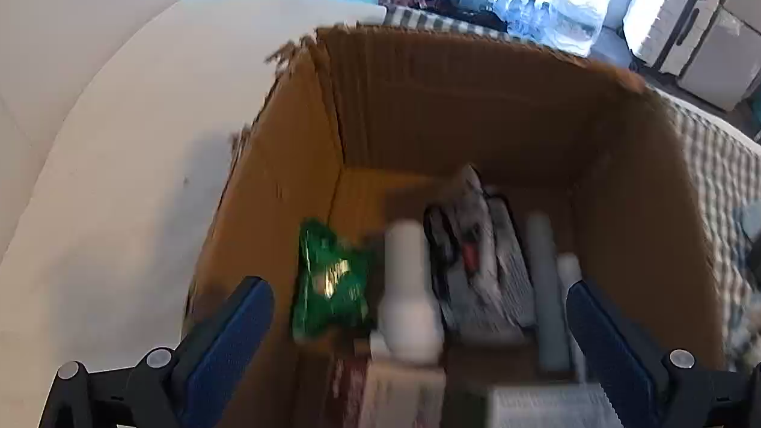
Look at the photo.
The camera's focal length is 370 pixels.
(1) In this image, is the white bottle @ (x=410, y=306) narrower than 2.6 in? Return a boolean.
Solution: True
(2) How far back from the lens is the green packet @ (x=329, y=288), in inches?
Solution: Its depth is about 8.6 in.
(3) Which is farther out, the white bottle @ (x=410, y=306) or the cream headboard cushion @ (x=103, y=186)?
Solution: The cream headboard cushion sits farther back.
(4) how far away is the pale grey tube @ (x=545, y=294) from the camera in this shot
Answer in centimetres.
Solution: It's about 24.6 cm away.
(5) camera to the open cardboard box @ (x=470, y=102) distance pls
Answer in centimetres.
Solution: Roughly 22.7 cm from the viewpoint.
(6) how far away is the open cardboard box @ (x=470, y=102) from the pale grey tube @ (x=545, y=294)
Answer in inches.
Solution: Looks like 5.7 in.
